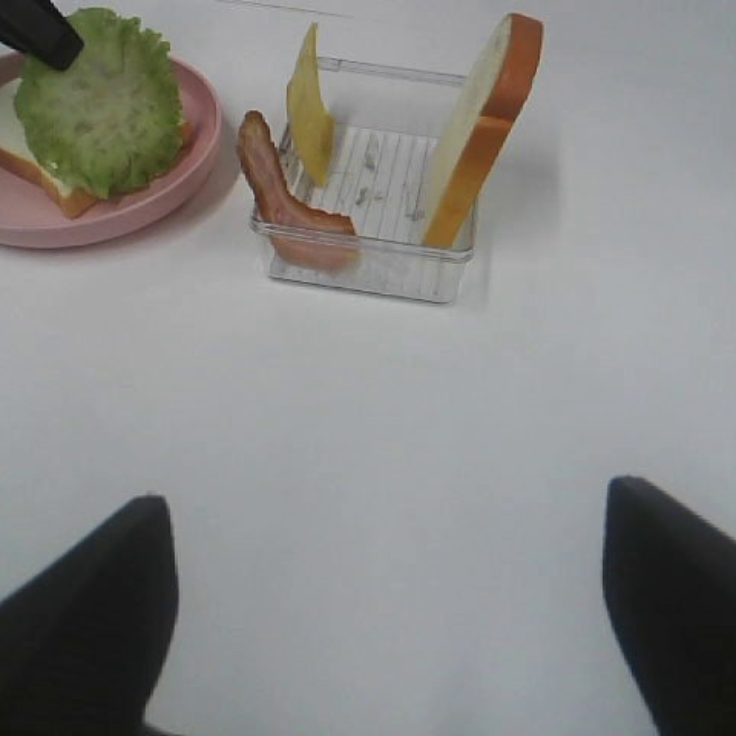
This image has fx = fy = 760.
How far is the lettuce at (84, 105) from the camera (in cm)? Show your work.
Physical span ≈ 10.1 cm
Opposite edges: (19, 121), (176, 84)
Span in pixels = √((176 - 19)² + (121 - 84)²) = 161 px
Distance from the camera = focal length × physical span / span in pixels = 760 × 10.1 / 161 = 47.7 cm
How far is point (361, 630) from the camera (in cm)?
34.3
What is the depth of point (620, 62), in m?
0.668
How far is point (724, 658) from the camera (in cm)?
8.5
